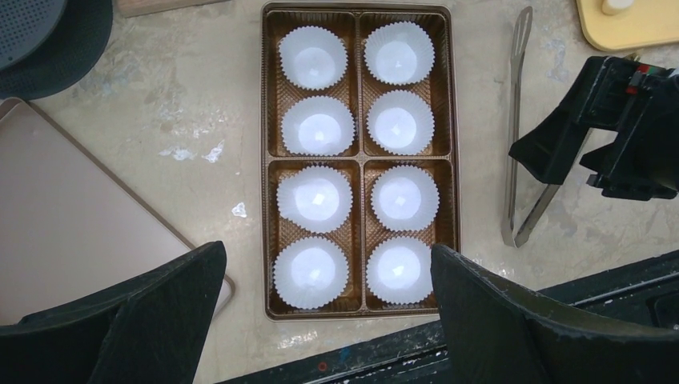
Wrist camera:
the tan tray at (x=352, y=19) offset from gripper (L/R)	16 millimeters to the right.
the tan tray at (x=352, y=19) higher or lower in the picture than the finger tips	Higher.
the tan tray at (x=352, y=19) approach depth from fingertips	298 millimeters.
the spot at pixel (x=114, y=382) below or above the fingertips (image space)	Below.
